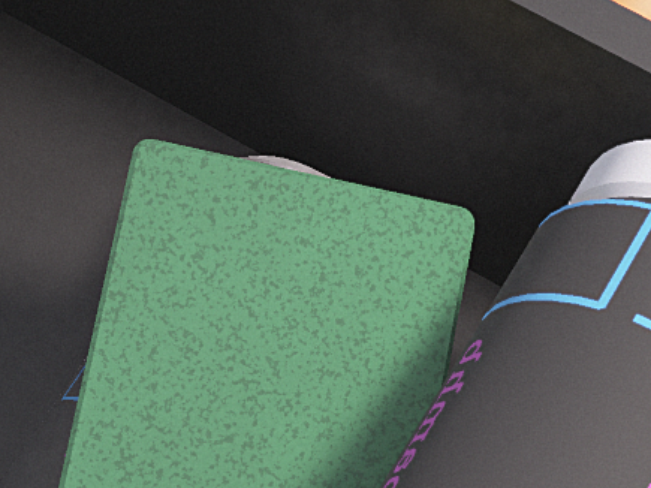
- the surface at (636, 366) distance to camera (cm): 34.0
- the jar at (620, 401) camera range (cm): 33.6
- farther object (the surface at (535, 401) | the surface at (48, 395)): surface at (48, 395)
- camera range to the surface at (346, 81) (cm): 44.7
